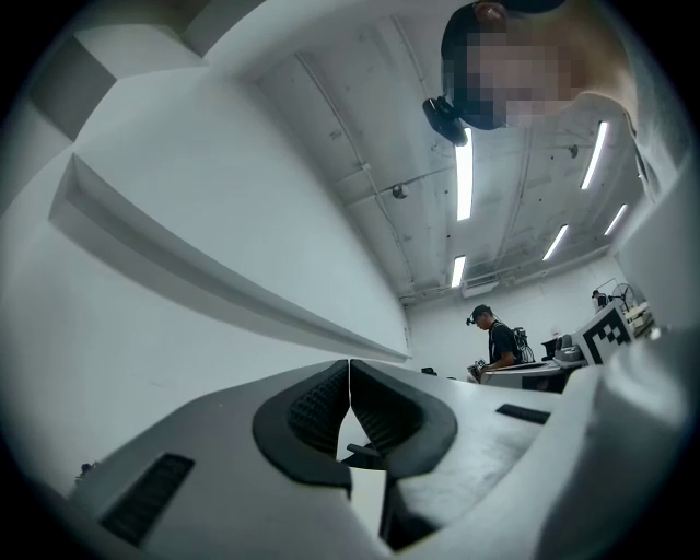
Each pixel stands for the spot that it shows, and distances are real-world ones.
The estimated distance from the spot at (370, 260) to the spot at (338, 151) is 1.54 metres.
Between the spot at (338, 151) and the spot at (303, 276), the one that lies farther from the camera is the spot at (338, 151).
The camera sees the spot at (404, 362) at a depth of 3.58 metres.
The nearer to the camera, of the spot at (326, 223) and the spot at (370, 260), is the spot at (326, 223).
